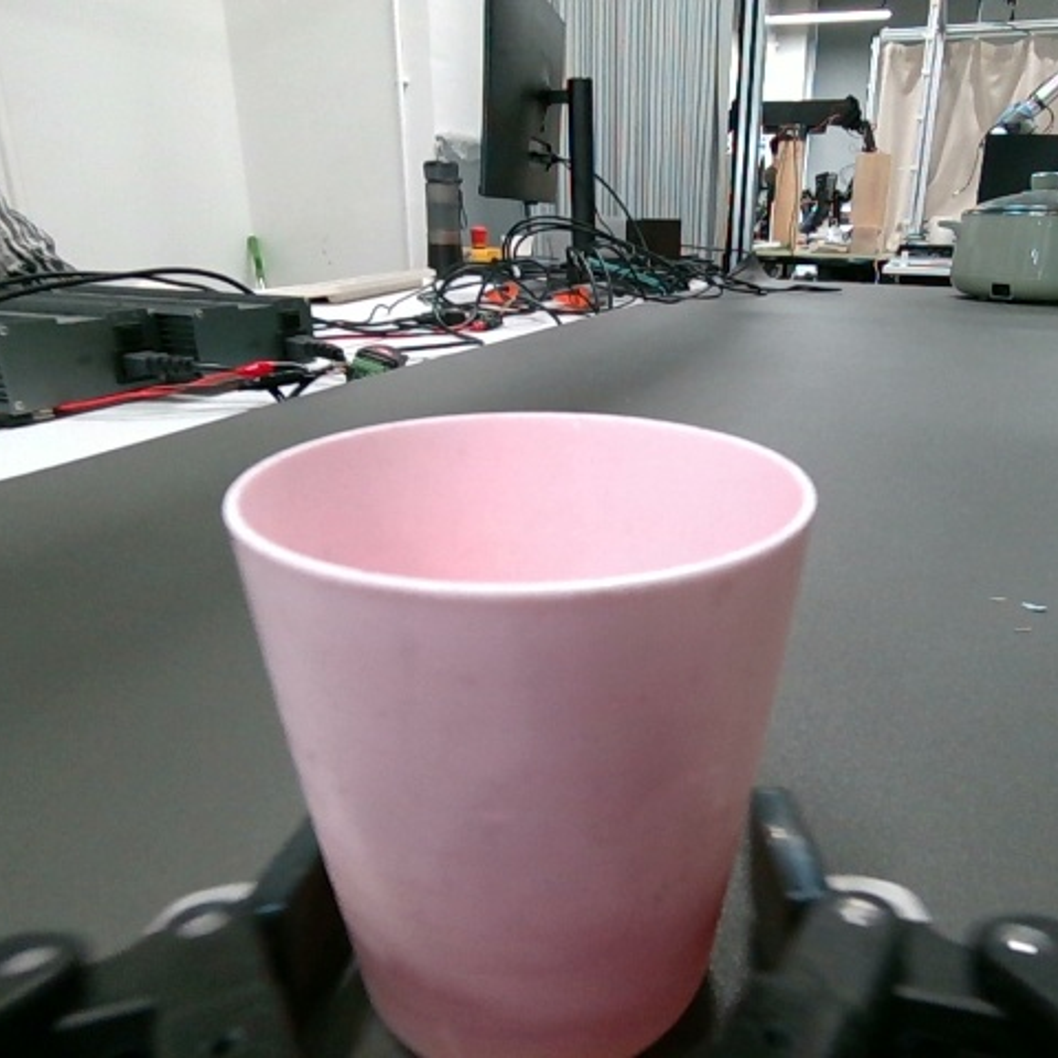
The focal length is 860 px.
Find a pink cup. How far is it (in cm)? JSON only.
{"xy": [523, 616], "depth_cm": 8.0}
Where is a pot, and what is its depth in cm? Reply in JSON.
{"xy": [1041, 243], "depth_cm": 129.0}
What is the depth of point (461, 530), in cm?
14.6
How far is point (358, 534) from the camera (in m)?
0.133
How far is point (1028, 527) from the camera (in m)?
0.345
